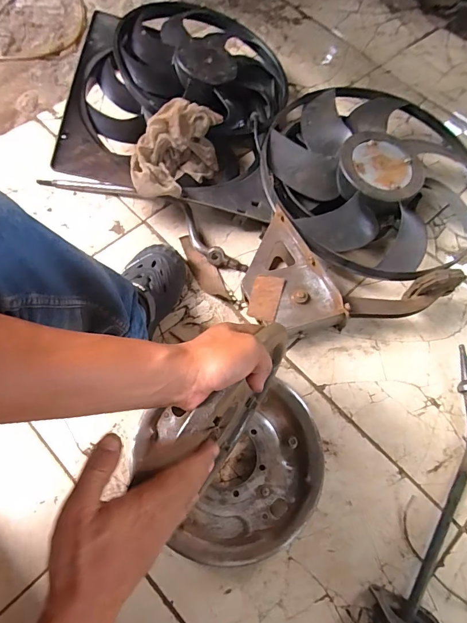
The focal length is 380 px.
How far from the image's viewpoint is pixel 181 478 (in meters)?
0.30

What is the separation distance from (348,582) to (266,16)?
1.28m

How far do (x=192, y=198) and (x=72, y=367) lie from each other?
0.52m

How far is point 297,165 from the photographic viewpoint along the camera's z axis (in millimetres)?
755

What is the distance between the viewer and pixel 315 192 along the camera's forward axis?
754 millimetres

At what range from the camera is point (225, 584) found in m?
0.52

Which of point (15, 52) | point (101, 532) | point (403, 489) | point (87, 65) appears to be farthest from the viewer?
point (15, 52)

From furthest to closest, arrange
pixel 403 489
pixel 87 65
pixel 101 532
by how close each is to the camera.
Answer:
pixel 87 65
pixel 403 489
pixel 101 532

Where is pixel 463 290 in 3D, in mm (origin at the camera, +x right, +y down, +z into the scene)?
(447, -36, 752)

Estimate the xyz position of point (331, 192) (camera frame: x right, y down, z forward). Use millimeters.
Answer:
(185, -222, 748)

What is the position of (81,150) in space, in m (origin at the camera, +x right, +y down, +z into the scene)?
(-0.276, -0.287, 0.706)

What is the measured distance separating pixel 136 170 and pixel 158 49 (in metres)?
0.30

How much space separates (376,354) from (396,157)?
14.95 inches

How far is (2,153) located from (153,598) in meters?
0.89

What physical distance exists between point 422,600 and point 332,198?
684mm

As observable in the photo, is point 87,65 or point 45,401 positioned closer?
point 45,401

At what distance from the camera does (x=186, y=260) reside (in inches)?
30.29

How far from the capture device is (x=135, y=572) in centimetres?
26.3

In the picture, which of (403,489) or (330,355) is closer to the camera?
(403,489)

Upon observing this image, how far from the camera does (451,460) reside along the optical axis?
2.008 feet

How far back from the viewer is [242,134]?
816 millimetres

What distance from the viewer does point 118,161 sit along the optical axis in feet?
2.38

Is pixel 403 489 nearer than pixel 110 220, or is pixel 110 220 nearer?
pixel 403 489
